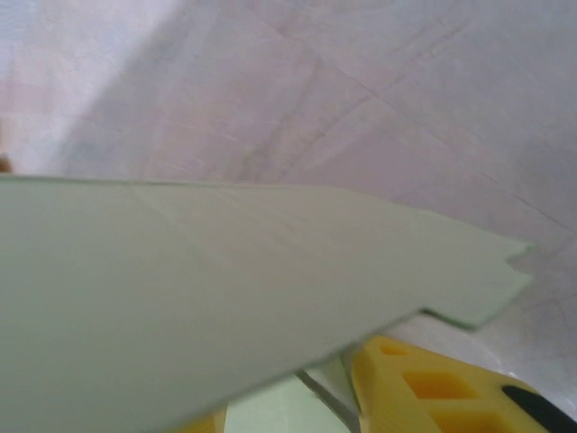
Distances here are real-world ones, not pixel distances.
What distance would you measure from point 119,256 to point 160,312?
2.3 centimetres

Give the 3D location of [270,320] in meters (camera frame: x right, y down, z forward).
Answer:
(-0.003, 0.022, 0.077)

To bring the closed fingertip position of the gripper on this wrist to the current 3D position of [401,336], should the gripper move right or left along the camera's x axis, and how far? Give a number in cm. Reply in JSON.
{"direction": "right", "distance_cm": 3.8}

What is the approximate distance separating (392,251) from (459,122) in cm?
4.2

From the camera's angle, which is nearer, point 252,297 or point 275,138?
point 252,297

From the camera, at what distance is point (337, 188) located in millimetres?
127

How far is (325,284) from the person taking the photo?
3.50 inches

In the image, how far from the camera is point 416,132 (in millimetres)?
109

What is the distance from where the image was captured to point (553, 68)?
88 millimetres

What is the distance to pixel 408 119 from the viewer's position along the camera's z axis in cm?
11.0

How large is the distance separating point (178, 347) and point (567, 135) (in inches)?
4.05

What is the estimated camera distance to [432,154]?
10.7 centimetres

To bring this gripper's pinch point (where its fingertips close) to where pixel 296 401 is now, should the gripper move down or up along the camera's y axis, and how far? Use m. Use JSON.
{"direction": "down", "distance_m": 0.039}

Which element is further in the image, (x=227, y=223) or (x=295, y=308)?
(x=227, y=223)

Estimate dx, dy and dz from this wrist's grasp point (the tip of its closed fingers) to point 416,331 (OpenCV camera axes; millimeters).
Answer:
(42, 2, 22)

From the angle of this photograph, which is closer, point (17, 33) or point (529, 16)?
point (529, 16)

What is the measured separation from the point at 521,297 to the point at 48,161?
1.048 ft

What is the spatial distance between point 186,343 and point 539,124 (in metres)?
0.100

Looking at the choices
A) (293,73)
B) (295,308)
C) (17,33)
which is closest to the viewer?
(295,308)

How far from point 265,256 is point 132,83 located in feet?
0.512

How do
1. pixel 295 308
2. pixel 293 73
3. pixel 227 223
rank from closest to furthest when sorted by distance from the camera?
pixel 295 308 < pixel 227 223 < pixel 293 73

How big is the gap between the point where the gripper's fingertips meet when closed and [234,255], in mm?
29

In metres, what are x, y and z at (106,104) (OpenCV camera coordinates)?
(-0.110, -0.070, 0.218)

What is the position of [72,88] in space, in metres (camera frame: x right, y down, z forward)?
(-0.147, -0.089, 0.243)

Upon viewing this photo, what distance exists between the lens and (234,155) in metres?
0.156

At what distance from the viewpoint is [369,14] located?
0.114 meters

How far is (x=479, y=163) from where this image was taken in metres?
0.099
